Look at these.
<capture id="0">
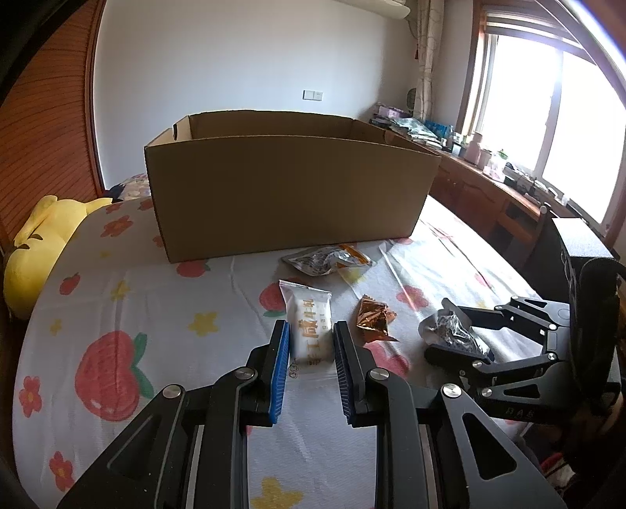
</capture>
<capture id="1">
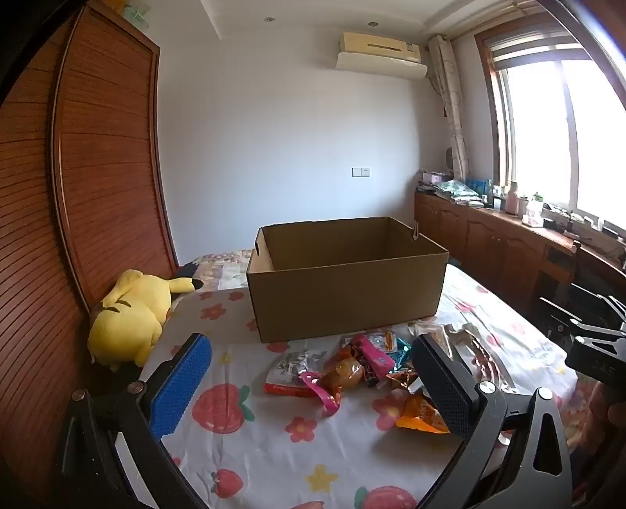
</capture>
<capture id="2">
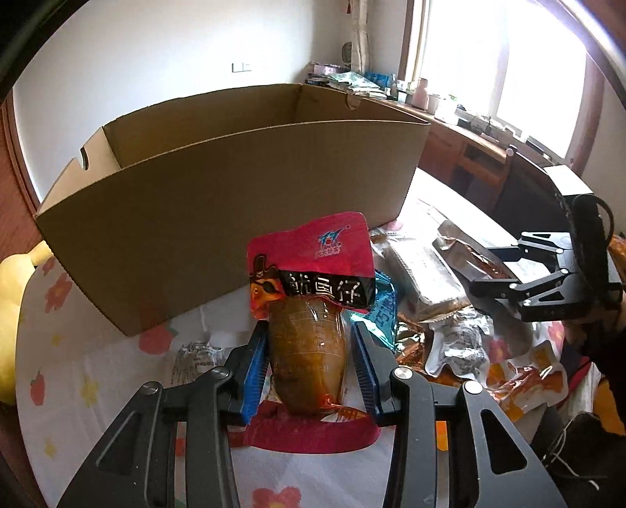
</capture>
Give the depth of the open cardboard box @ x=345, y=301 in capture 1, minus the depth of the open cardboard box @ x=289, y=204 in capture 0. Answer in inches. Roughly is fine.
7 inches
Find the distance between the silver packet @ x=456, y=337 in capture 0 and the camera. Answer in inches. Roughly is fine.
about 6 inches
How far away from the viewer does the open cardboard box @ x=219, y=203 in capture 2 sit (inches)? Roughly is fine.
about 5 inches
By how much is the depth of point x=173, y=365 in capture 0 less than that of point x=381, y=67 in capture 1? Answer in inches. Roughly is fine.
51 inches
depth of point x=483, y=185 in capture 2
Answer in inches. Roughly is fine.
about 37 inches
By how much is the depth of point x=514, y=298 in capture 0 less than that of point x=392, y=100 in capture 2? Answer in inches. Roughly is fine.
42 inches
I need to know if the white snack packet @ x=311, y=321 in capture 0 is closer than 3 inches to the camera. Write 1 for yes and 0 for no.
0
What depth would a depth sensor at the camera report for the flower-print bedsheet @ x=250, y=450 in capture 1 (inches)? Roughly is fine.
about 9 inches
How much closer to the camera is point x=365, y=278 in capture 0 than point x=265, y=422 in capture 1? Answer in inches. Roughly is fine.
2 inches
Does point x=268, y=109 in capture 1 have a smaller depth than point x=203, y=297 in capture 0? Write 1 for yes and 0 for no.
0
